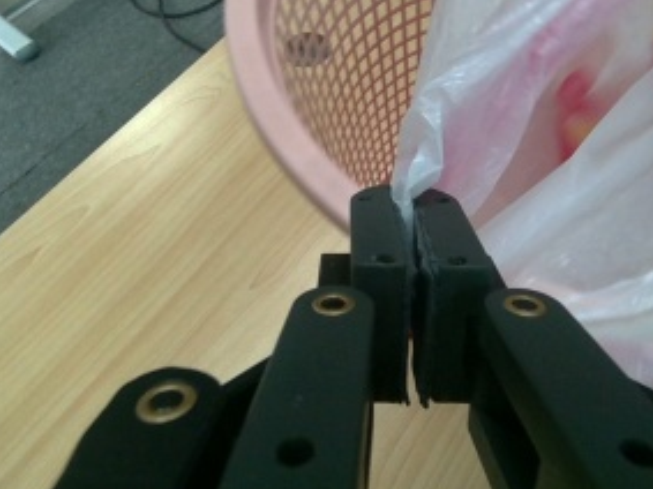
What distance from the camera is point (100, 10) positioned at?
1.494 meters

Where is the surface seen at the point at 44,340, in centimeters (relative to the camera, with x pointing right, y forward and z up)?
(-21.9, 41.1, -7.5)

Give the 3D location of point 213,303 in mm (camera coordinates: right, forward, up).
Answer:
(-89, 407, -47)

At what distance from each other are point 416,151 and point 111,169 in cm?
41.9

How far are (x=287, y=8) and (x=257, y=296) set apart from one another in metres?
0.245

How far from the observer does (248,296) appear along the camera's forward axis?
407 mm

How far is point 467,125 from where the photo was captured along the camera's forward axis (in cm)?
13.4

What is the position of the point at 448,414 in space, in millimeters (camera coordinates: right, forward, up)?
(88, 354, -121)

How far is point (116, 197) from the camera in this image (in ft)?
1.511

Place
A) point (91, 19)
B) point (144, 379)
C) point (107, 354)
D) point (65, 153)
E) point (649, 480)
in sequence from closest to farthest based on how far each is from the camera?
1. point (649, 480)
2. point (144, 379)
3. point (107, 354)
4. point (65, 153)
5. point (91, 19)

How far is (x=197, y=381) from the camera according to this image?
6.6 cm

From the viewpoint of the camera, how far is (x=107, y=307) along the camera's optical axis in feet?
1.364

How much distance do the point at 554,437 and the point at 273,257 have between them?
0.371 m

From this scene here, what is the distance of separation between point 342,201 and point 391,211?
2.8 centimetres

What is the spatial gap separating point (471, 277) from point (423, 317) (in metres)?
0.012

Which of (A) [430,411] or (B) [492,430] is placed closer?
(B) [492,430]

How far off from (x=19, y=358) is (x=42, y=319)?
33mm

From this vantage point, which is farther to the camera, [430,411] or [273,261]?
[273,261]

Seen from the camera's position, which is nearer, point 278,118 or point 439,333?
point 439,333

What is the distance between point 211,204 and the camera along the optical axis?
447 mm

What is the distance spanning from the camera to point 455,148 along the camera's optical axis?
0.436ft

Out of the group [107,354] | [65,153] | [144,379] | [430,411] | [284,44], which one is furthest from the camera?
[65,153]

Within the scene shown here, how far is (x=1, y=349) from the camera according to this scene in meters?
0.411
